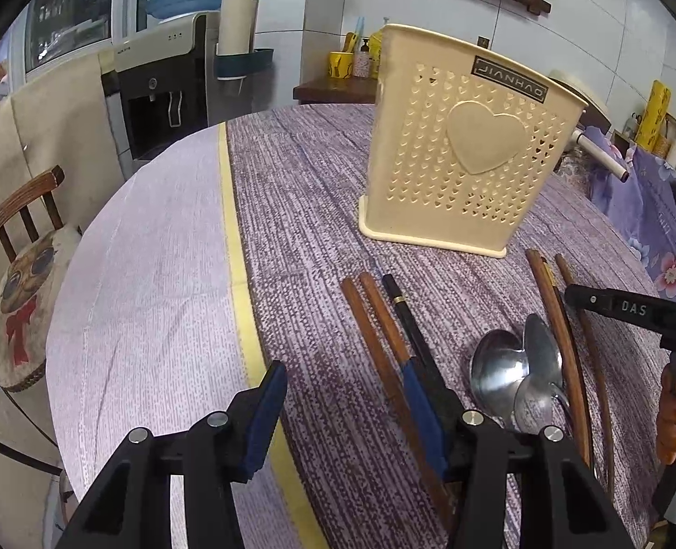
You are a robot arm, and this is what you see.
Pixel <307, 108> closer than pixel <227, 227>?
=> no
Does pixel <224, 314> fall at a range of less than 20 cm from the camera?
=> yes
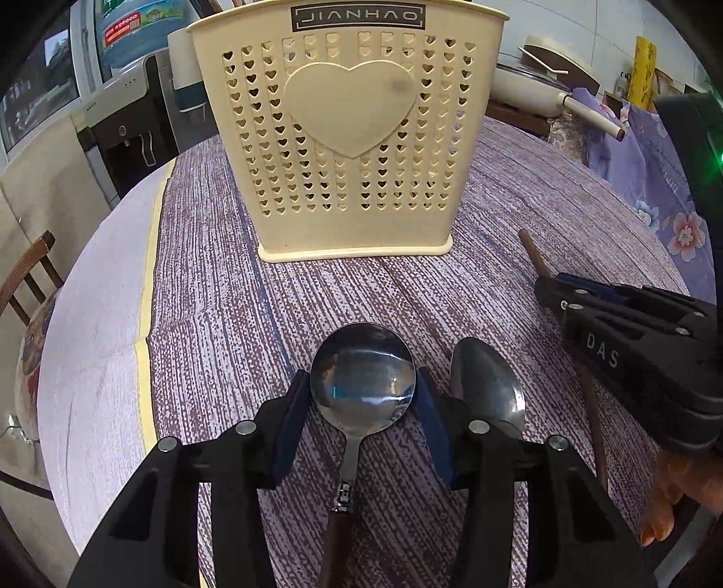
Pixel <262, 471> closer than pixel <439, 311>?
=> yes
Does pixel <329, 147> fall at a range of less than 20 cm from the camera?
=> yes
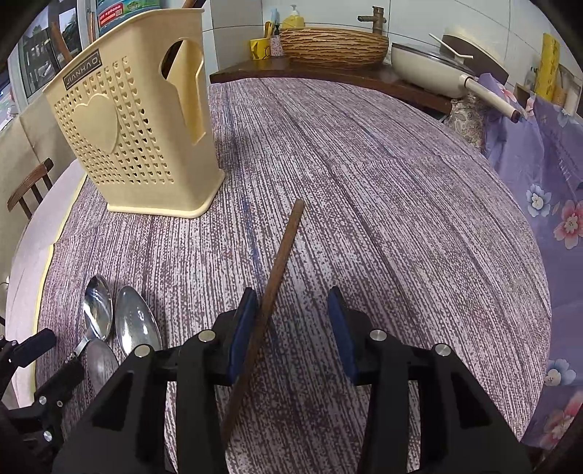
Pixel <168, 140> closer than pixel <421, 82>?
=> yes
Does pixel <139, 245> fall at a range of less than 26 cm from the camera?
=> yes
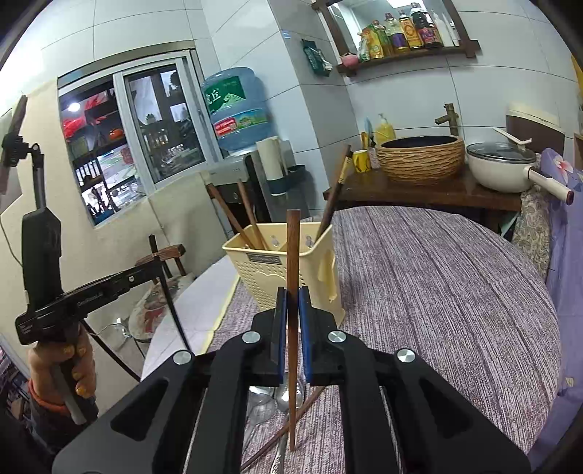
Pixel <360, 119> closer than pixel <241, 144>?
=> no
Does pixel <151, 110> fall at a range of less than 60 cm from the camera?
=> no
